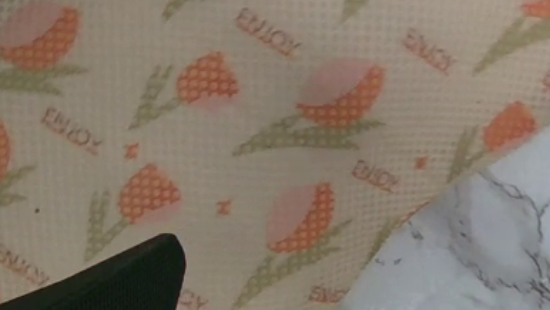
**What's the camera's distance to the bra at pixel 344,90 (centimetres)?**
Maybe 20.3 centimetres.

**Distance of the bra at pixel 344,90 relative to point 459,302 (centimetres)?**
They're about 12.5 centimetres apart.

**Which of these two is further from the camera: point 365,80, point 512,282?**
Point 512,282 is the farther one.

**Compute the norm of the vector from point 365,80 to point 194,235. In centimetres, please.**
Best guess: 7.8 centimetres.

**Point 459,302 is how far from the camera (centimetres)?**
Somewhere near 26.9 centimetres.

**Say the depth of point 194,235. In centimetres, please.**
21.8 centimetres.

